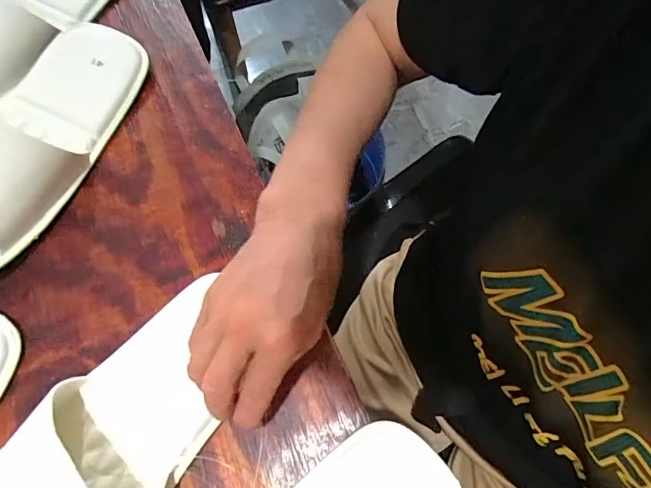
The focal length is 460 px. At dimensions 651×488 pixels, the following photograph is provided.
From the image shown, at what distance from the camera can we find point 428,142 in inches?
45.89

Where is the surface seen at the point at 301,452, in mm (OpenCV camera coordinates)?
(-15, 137, 306)

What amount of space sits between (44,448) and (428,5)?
36.6 centimetres

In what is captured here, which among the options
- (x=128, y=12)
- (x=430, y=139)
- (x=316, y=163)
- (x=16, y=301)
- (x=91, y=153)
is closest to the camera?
(x=316, y=163)

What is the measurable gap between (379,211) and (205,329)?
1.336 ft

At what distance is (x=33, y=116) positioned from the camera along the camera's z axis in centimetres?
38.4

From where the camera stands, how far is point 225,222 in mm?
361

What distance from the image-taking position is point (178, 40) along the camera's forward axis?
16.69 inches

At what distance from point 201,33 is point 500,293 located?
0.983 metres

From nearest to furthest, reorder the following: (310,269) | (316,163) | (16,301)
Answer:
(310,269), (316,163), (16,301)

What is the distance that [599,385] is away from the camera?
233mm

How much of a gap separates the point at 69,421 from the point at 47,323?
0.252 ft

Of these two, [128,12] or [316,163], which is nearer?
[316,163]

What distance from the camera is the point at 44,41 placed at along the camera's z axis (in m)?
0.408

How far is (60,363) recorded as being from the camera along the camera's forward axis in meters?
0.329

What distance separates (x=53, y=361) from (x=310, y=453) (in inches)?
7.56

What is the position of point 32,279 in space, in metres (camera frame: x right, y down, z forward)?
(-0.221, 0.026, 0.351)

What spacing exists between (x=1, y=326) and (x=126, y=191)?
0.129m

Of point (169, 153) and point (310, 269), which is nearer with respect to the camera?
point (310, 269)

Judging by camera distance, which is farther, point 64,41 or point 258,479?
point 64,41

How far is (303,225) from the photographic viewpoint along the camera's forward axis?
10.54 inches

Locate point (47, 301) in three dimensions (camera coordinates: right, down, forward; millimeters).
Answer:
(-206, 43, 346)

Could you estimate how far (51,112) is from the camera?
38.7cm
